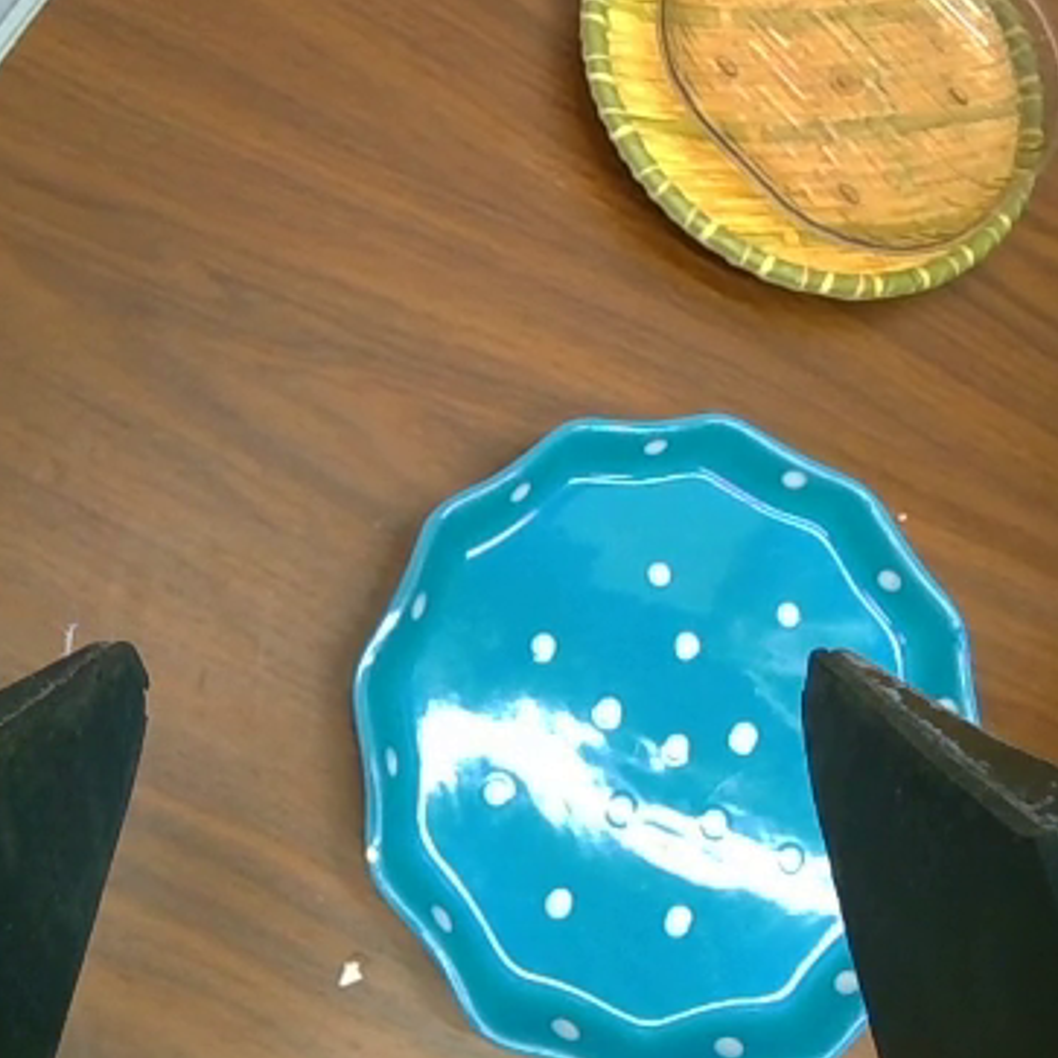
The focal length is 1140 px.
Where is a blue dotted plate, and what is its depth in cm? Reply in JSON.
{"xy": [590, 800], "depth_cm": 33.5}
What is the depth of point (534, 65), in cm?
39.7
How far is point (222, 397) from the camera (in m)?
0.35
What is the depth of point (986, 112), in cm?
41.8
